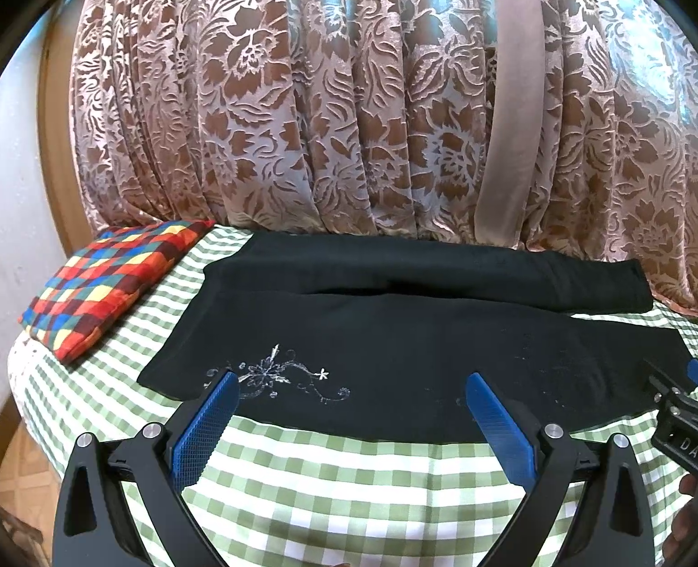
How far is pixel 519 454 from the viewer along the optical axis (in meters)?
0.059

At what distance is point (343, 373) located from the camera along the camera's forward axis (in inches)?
10.13

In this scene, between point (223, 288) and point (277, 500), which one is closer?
point (277, 500)

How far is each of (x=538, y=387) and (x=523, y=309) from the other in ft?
0.403

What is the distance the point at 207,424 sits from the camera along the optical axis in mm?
76

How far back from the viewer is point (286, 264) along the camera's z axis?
1.277ft

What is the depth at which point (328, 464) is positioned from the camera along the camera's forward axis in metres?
0.183

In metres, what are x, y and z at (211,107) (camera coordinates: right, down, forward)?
(-0.245, -0.318, 0.382)

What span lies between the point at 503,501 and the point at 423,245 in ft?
1.176

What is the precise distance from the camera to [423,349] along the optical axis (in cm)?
27.6

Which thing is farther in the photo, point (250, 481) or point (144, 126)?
point (144, 126)

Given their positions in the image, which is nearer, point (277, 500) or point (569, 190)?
point (277, 500)

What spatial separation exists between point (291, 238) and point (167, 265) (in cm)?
23.6

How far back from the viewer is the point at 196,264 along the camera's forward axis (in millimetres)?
471

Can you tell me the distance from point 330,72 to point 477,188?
12.14 inches

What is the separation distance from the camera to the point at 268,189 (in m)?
0.482

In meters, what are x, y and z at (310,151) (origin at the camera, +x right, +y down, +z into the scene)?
(-0.066, -0.224, 0.434)

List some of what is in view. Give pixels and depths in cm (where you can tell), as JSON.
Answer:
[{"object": "patchwork cushion", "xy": [105, 282]}, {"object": "checked cloth", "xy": [353, 481], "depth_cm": 17.1}, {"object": "black pants", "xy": [399, 354], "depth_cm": 27.2}]
